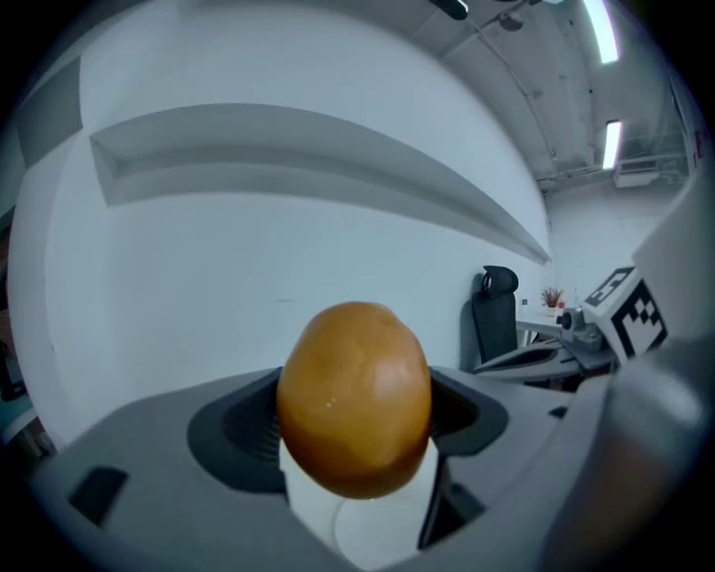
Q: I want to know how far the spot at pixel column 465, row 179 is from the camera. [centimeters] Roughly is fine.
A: 53 centimeters
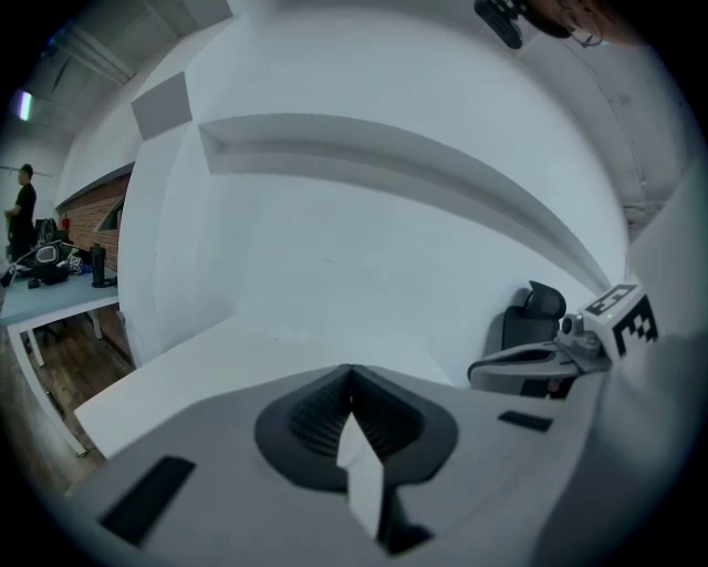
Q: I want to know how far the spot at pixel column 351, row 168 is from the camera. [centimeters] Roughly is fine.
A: 53 centimeters
